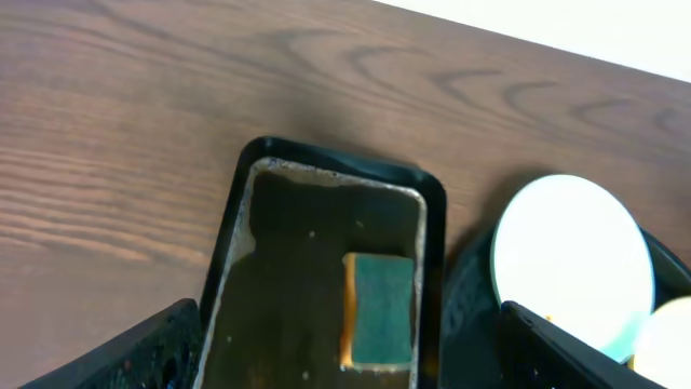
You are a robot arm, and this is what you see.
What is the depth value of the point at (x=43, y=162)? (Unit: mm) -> approximately 287 mm
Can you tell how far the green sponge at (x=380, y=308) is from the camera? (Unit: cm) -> approximately 28.4 cm
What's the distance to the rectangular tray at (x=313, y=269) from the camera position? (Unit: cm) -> approximately 30.5 cm
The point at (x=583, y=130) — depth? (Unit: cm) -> approximately 44.6 cm
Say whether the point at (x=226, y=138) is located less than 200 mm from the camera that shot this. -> no
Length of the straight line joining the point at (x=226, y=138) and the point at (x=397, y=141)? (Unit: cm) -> approximately 17.4 cm
